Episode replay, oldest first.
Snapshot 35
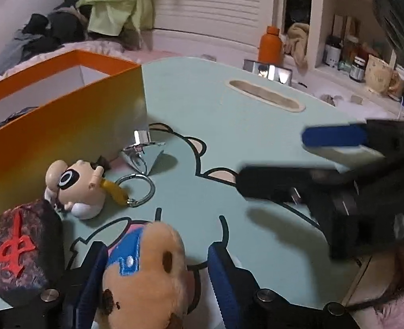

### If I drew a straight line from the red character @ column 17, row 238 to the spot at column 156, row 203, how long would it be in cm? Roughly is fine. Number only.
9

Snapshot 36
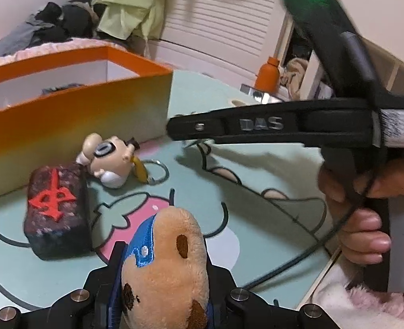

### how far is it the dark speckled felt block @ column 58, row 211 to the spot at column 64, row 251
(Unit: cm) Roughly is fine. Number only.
2

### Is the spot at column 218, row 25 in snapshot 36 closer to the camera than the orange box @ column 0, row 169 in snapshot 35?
no

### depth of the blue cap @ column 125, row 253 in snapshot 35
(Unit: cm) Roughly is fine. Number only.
9

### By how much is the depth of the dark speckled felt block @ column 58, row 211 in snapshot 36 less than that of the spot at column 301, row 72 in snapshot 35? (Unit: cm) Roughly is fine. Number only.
61

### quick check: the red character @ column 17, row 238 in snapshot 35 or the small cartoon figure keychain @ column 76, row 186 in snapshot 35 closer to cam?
red character

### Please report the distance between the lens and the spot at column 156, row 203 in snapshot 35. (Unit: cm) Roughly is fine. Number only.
15

